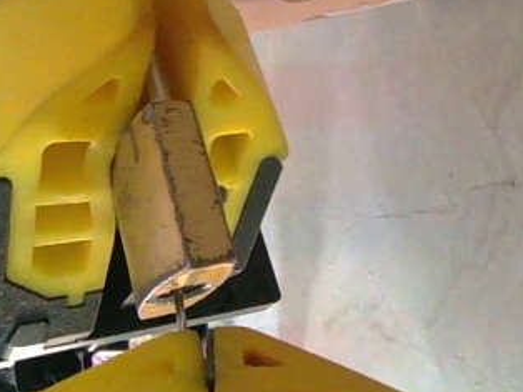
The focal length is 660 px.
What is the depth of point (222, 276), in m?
0.10
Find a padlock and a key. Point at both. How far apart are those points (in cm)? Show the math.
Padlock: at (170, 214), depth ≈ 9.7 cm
Key: at (182, 309), depth ≈ 11.0 cm
Gap across the image ≈ 1.8 cm
Depth gap = 11.0 − 9.7 = 1.3 cm
Distance = √(gap across the image² + depth gap²) = √(1.8² + 1.3²) = 2.2 cm
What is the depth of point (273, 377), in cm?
7.4
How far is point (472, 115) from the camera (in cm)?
19.5
